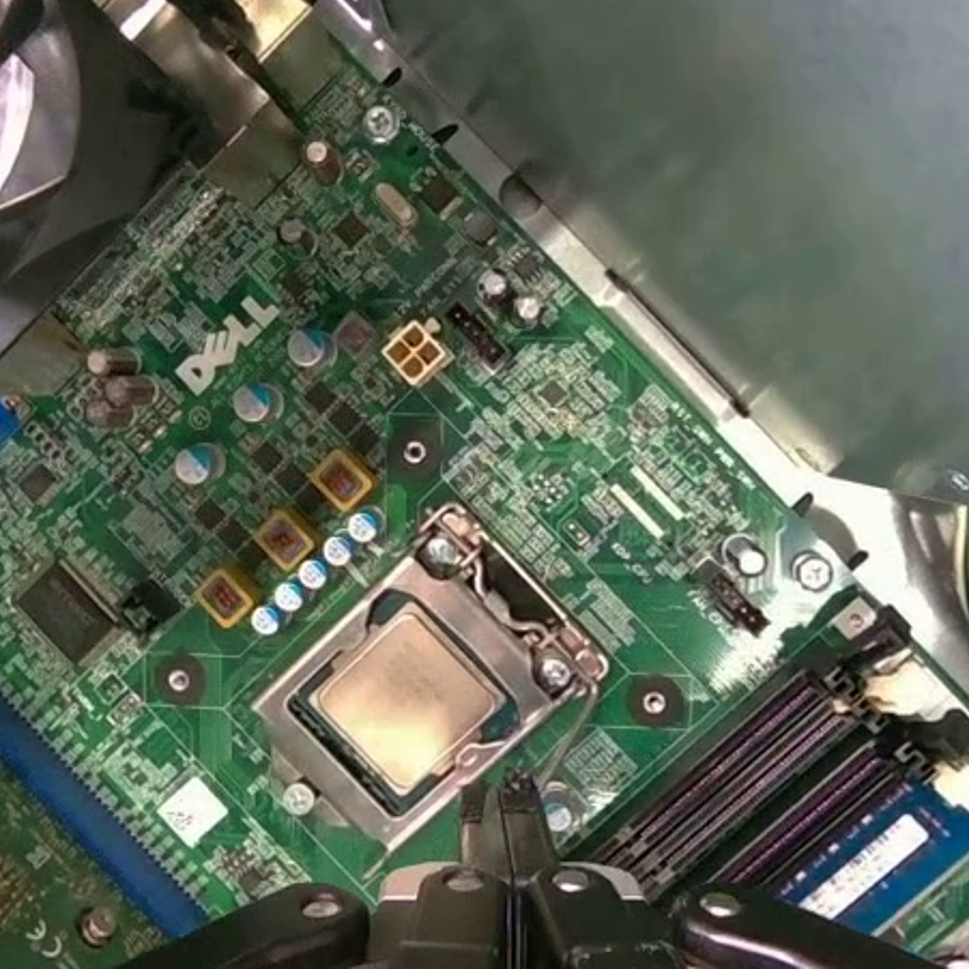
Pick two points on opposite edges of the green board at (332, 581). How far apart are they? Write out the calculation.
Physical size ~ 15.8 cm
Edge pixels: (110, 800), (603, 315)
Size in the image = sqrt((603 - 110)**2 + (800 - 315)**2) = 692 px
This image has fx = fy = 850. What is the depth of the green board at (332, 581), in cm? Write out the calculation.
Depth = focal length * physical size / size in the image = 850 * 15.8 / 692 = 19.4 cm
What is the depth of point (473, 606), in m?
0.18
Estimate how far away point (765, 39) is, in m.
0.07
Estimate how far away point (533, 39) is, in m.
0.11
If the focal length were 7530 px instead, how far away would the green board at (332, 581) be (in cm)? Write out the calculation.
Depth = focal length * physical size / size in the image = 7530 * 15.8 / 692 = 171.9 cm
